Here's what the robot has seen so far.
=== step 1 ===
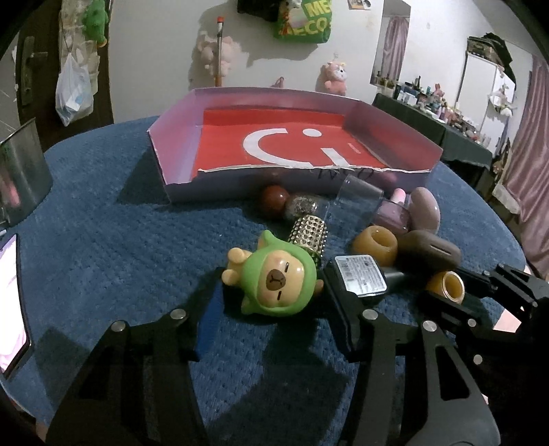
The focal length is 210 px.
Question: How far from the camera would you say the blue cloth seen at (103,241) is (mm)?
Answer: 130

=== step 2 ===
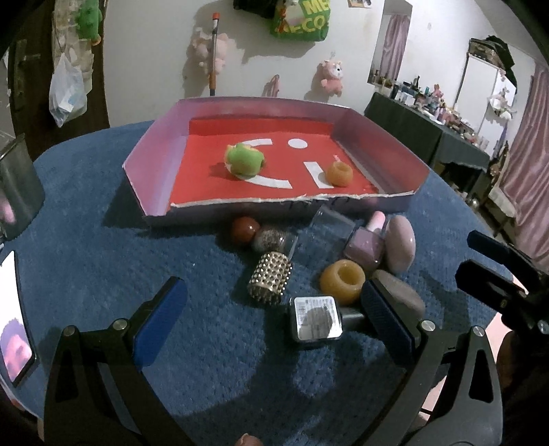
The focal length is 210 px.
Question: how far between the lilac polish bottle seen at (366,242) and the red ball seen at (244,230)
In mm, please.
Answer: 104

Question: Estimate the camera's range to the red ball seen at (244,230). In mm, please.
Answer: 162

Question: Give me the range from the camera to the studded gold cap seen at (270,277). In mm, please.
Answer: 135

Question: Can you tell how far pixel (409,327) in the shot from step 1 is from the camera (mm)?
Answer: 66

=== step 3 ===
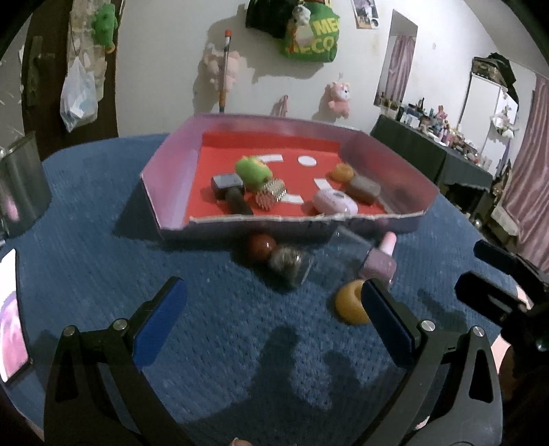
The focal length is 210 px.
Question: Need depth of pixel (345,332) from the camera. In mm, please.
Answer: 133

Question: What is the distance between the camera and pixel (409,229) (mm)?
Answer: 234

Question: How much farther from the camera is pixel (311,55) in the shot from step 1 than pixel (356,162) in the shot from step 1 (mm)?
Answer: 745

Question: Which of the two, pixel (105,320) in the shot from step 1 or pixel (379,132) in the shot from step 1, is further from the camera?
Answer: pixel (379,132) in the shot from step 1

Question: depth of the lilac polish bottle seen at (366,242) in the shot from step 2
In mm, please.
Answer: 171

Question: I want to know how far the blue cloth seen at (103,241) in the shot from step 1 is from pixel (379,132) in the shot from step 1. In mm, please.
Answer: 406

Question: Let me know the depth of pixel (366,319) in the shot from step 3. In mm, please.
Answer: 134

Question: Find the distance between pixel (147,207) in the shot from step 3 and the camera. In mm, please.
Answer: 207

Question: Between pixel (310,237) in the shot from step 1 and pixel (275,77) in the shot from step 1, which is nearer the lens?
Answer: pixel (310,237) in the shot from step 1

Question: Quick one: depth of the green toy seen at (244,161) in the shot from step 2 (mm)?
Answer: 229

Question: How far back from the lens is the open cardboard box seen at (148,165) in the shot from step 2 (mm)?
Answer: 170

